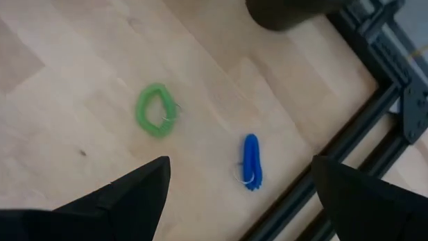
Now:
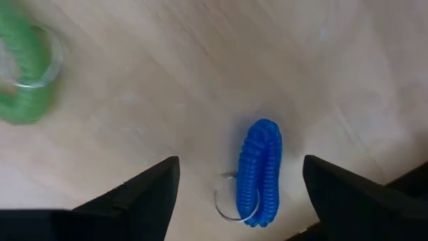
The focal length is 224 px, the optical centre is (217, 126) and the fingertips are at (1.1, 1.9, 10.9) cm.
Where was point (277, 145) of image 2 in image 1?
[257, 144]
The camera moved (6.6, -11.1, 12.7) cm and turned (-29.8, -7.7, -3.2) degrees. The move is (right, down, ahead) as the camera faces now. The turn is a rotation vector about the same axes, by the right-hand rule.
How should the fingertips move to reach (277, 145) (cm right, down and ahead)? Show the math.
Match in image 1: (257, 144)
Lens distortion: small
With the camera's turn undone = (257, 144) rotated by (29.8, 7.7, 3.2) degrees = (298, 22)
Shift in y = 22 - 145 = -123 px
Pixels from centre = 22 - 126 = -104 px
Depth = (focal length * move down - pixels from centre * move ahead) / shift = (224 * (-11.1) - (-104) * 12.7) / (-123) = (-2486.4 - (-1320.8)) / (-123) = -1165.6 / (-123) = 9.5 cm
Right of the camera = (x - centre x) * depth / focal length = (277 - 217) * 9.5 / 224 = 2.5 cm
Down from the camera = (y - centre y) * depth / focal length = (145 - 126) * 9.5 / 224 = 0.8 cm
Offset = (right, down, depth) - fingertips = (2.5, 0.8, 9.5) - (1.1, 1.9, 10.9) = (1.4, -1.1, -1.4) cm
If I closed now, would that point be between the fingertips? maybe
